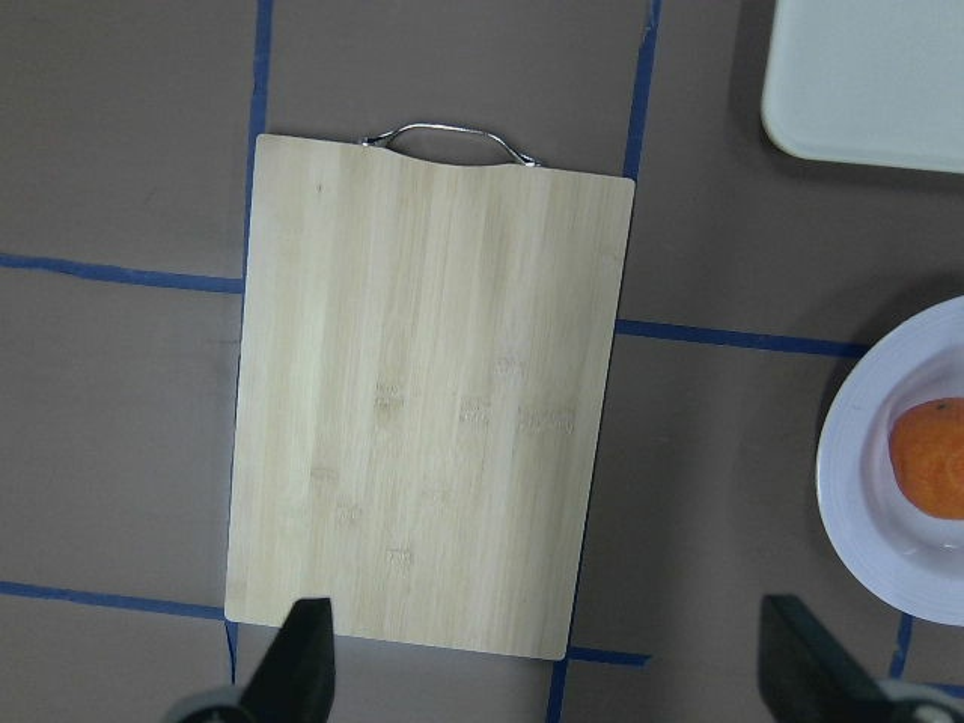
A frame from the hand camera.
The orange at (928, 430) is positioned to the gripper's right.
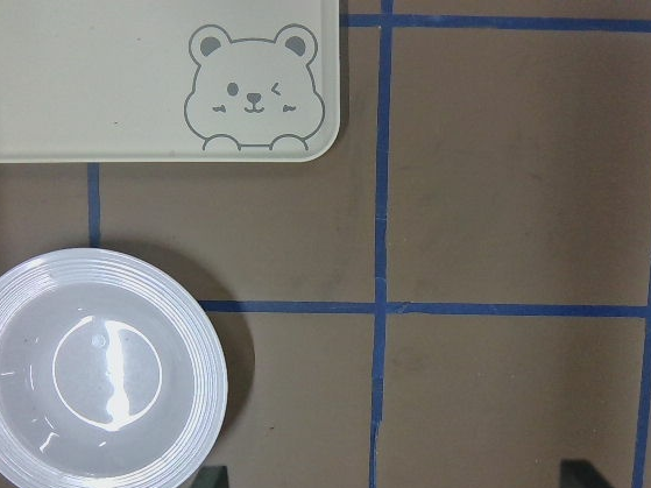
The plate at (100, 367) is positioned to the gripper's left.
